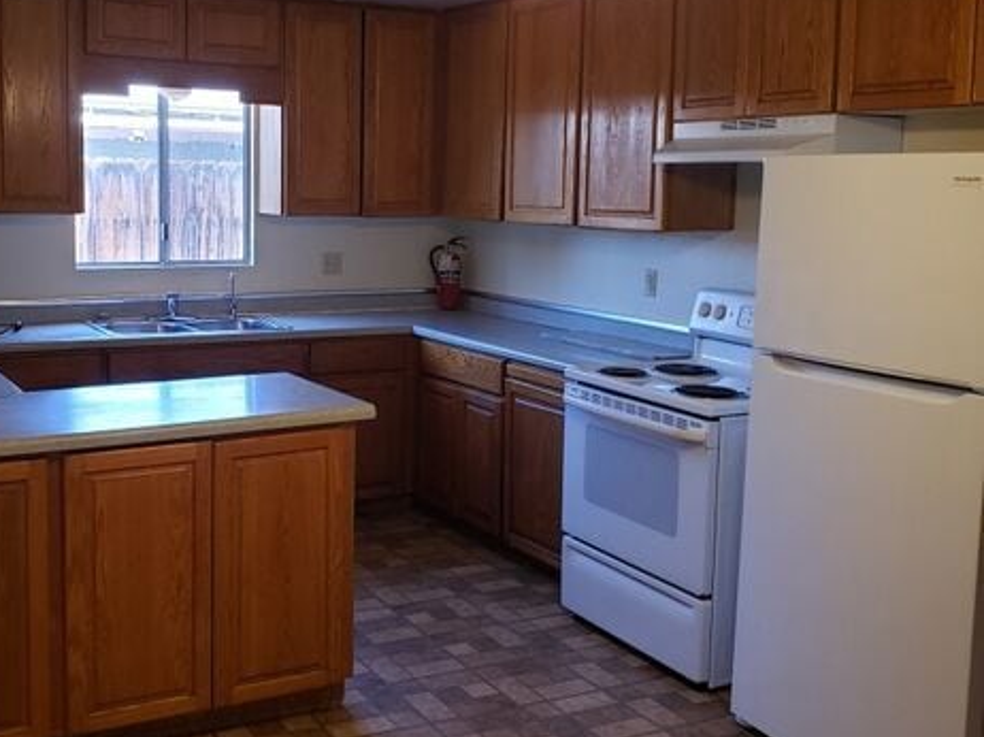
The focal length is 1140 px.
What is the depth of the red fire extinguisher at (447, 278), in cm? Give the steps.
Opposite edges: (451, 237), (449, 310)
Real size ~ 36.4 cm
Size in pixels = sqrt((451 - 449)**2 + (310 - 237)**2) = 73 px
Distance from the camera = focal length * real size / size in pixels = 1140 * 36.4 / 73 = 568.4 cm
